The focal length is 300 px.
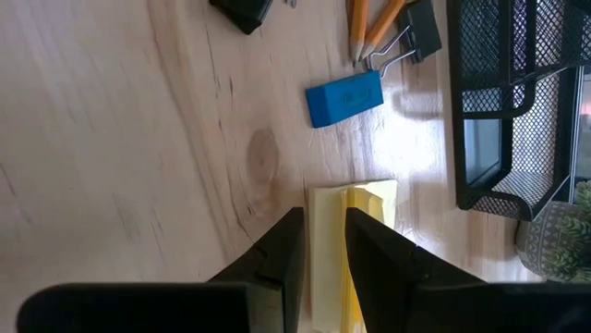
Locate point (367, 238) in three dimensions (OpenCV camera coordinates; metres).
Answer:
(0.018, 0.019, 0.081)

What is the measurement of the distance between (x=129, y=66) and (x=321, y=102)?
0.081m

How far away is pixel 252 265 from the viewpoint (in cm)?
6.5

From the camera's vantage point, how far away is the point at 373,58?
17.0 centimetres

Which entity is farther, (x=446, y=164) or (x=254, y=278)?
(x=446, y=164)

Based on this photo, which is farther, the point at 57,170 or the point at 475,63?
the point at 475,63

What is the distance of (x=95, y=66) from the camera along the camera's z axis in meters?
0.093

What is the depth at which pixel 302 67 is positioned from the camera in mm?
142

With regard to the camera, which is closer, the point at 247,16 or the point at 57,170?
the point at 57,170

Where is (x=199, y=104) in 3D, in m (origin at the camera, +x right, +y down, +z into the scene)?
(-0.039, -0.024, 0.114)

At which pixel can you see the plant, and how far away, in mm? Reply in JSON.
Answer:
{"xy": [559, 235], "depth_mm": 319}

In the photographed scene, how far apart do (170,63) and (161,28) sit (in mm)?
12

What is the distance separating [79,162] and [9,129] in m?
0.018

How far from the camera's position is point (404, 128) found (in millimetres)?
196

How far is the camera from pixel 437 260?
67mm

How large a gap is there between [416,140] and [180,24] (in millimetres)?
161

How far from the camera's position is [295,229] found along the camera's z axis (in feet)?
0.280

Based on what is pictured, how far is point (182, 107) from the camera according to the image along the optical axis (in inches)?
4.34
